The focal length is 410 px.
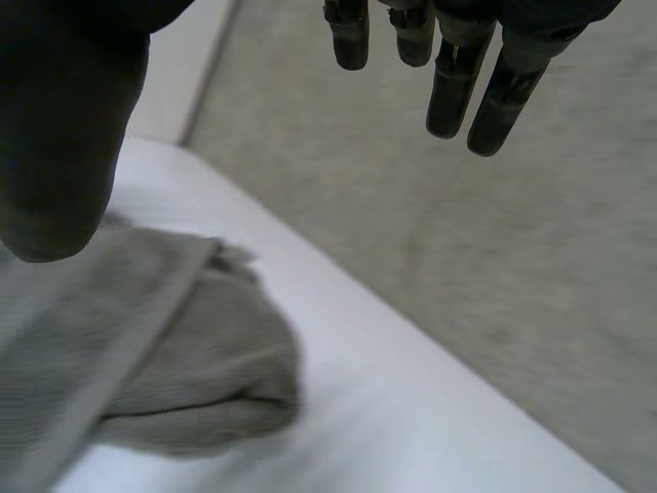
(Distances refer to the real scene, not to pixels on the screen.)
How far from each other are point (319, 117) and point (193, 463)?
2.012 feet

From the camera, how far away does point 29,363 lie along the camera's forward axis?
0.253 metres

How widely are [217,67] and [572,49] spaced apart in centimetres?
68.5

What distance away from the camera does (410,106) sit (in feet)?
2.159

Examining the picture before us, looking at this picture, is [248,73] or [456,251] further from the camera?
[248,73]

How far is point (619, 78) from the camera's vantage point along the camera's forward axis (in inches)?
20.05

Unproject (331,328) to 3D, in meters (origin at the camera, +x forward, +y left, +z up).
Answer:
(0.546, -0.008, -0.114)

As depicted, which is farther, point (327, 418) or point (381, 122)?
point (381, 122)

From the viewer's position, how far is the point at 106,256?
1.087 ft

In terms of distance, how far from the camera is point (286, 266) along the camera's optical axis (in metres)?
0.645

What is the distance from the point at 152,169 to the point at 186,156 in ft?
0.561

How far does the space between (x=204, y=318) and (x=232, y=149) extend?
60.2cm

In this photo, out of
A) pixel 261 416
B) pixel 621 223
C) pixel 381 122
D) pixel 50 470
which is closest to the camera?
pixel 50 470

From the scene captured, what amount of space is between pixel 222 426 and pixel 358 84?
0.605 meters

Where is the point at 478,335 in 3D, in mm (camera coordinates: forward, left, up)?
(612, -234, -140)

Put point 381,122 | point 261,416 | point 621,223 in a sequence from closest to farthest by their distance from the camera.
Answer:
point 261,416 → point 621,223 → point 381,122

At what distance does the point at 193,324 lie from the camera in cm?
33.4

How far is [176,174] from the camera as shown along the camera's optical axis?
0.763 metres

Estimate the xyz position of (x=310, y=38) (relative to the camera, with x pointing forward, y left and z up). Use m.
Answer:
(0.758, 0.027, 0.386)

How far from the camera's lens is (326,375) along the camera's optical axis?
0.455 metres

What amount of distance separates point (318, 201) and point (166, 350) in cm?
49.7

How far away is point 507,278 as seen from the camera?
58.7cm
